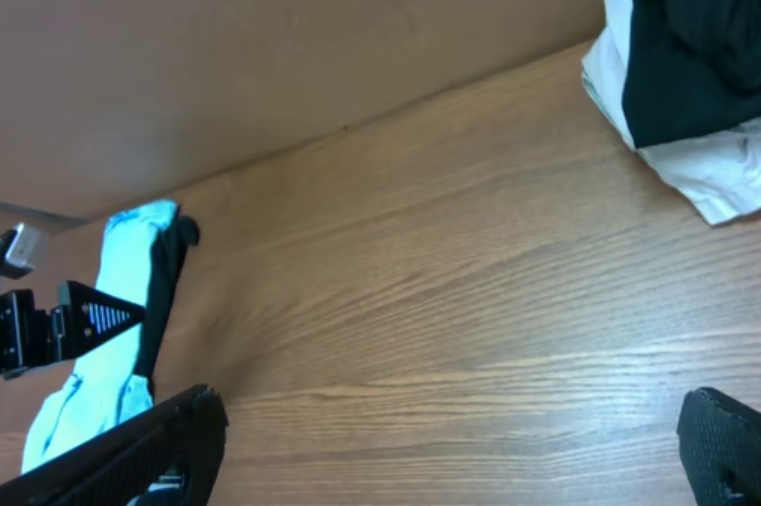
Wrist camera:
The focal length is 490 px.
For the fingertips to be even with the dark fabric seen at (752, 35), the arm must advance 31 centimetres.
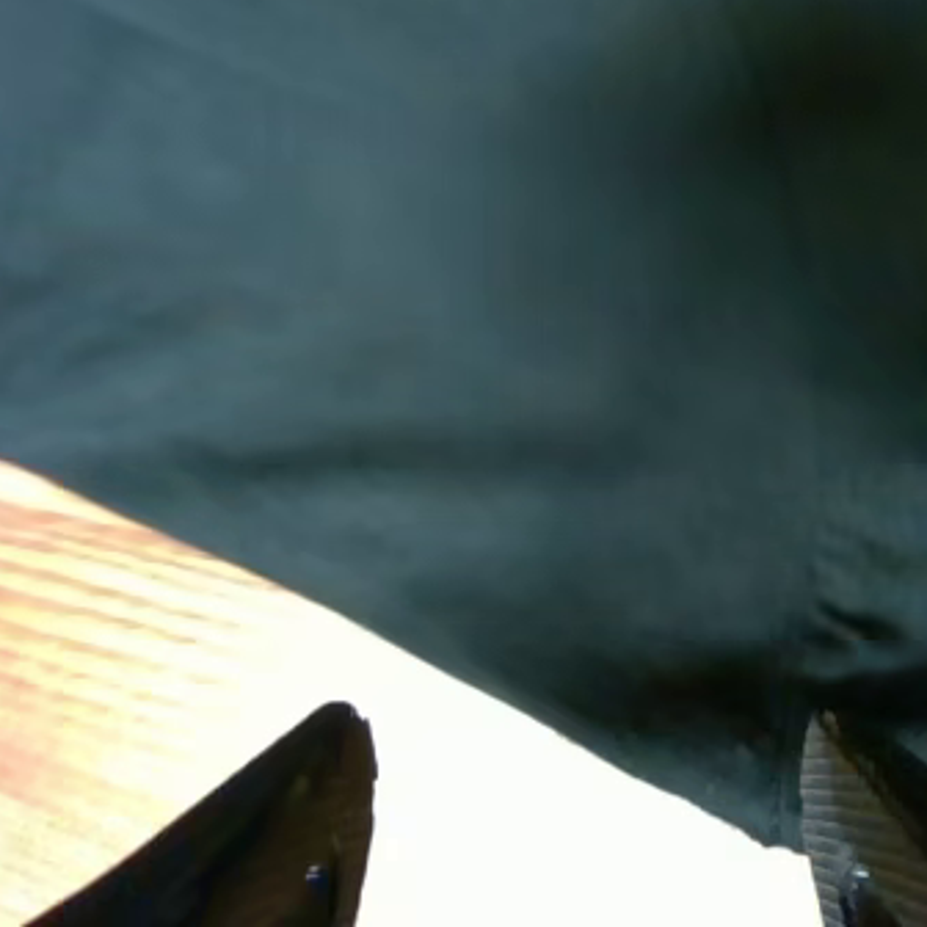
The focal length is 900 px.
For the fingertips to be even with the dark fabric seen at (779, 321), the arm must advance 5 centimetres.
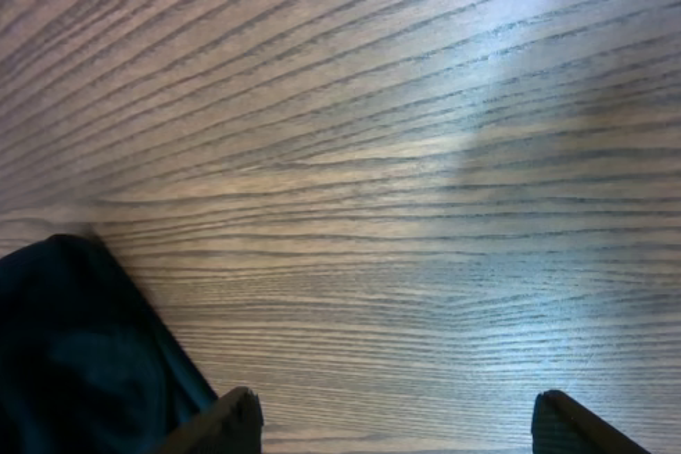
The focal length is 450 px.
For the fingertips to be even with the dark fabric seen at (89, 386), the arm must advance 14 centimetres.
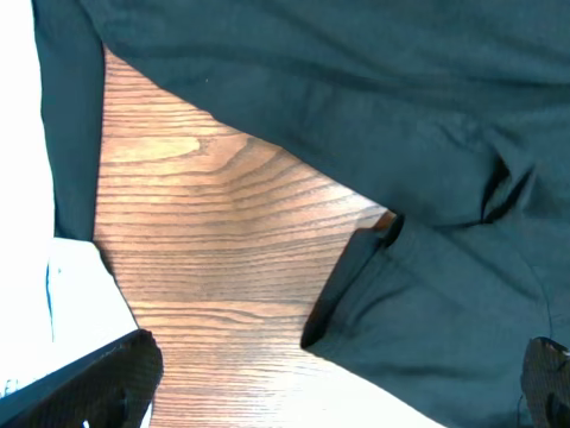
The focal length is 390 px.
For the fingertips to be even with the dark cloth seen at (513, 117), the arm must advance 20 centimetres.
